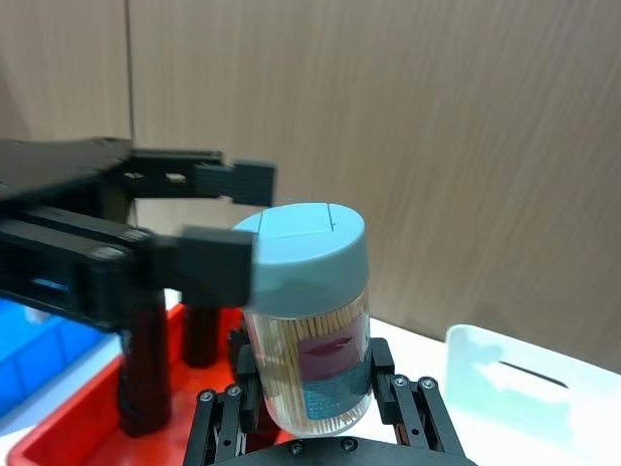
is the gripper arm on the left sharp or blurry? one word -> blurry
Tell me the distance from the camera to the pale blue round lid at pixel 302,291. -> It's 10.9 cm away.
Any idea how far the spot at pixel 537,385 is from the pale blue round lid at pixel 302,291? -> About 40.6 cm apart.
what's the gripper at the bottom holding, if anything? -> it's holding a clear container of toothpicks with a light blue lid.
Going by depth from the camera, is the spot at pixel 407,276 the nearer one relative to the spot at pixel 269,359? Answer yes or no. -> No
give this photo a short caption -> robot grippers and a toothpick jar
